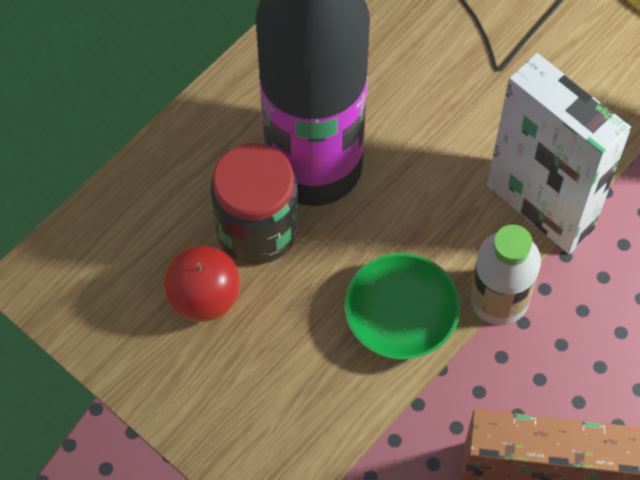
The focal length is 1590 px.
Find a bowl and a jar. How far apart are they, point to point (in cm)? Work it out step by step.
Bowl: at (402, 306), depth: about 136.3 cm
Jar: at (255, 203), depth: about 129.8 cm
Difference in the image plane: about 15.1 cm
Depth difference = 136.3 - 129.8 = 6.5 cm
Straight-line distance = sqrt(difference in the image plane^2 + depth difference^2) = sqrt(15.1^2 + 6.5^2) = 16.4 cm
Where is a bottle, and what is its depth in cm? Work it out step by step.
Location: (504, 275)
Opposite edges: (475, 267), (535, 282)
Span in the image = sqrt((535 - 475)^2 + (282 - 267)^2) = 62 px
Physical span: about 5.0 cm
Depth = focal length * physical span / span in the image = 1590 * 5.0 / 62 = 128.2 cm
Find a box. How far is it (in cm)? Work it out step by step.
Location: (555, 152)
Opposite edges: (502, 113), (605, 195)
Span in the image = sqrt((605 - 502)^2 + (195 - 113)^2) = 132 px
Physical span: about 11.2 cm
Depth = focal length * physical span / span in the image = 1590 * 11.2 / 132 = 134.9 cm
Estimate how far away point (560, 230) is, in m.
1.368
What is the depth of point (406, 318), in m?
1.358
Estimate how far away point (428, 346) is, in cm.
133.7
